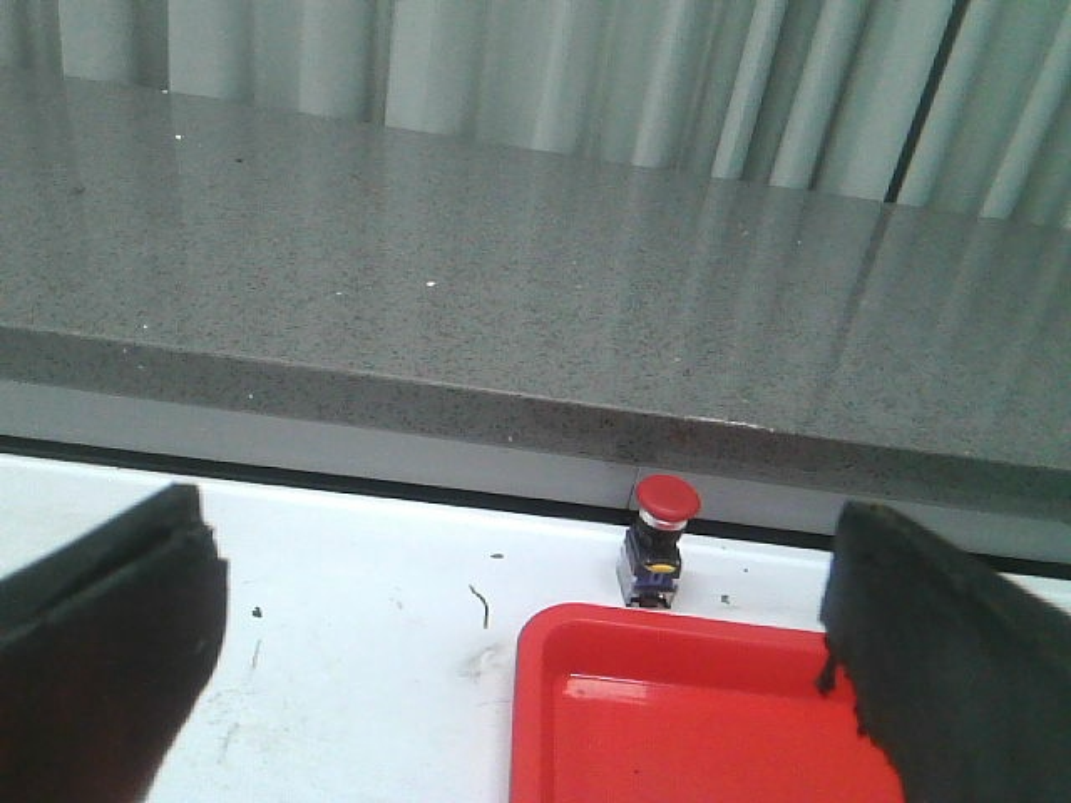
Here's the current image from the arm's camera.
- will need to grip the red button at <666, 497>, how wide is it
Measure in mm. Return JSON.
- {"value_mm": 37}
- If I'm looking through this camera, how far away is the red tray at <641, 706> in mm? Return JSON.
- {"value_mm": 439}
